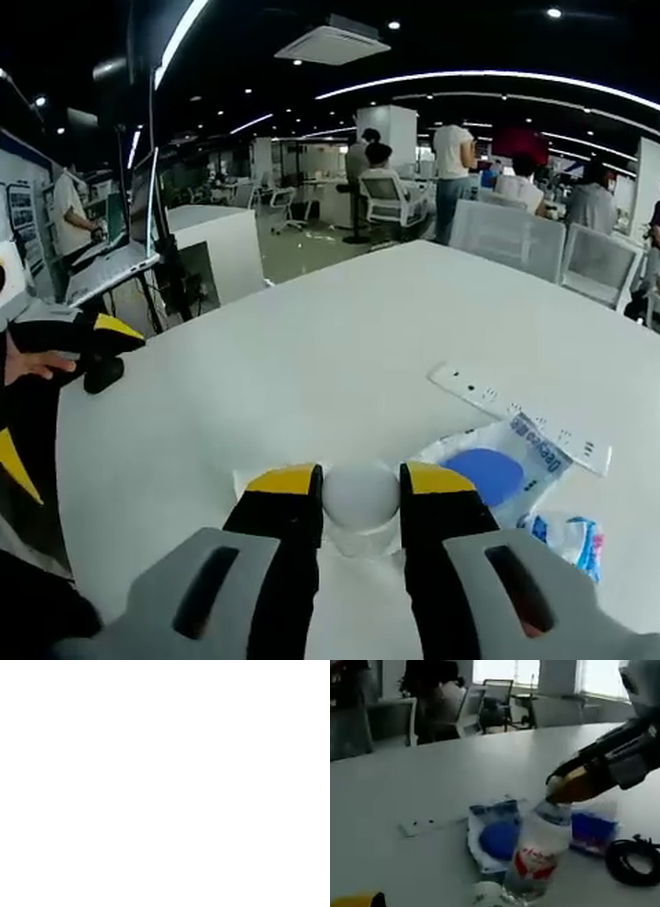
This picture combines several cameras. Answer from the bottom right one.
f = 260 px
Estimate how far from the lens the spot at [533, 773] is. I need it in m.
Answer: Somewhere near 0.716 m.
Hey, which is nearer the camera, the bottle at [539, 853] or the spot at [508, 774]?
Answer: The closer one is the bottle at [539, 853].
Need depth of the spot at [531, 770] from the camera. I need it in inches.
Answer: Depth: 29.1 in.
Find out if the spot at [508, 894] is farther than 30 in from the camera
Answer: no
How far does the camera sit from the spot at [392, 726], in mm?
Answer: Close to 1678 mm.
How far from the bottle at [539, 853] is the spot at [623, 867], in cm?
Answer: Roughly 19.4 cm.
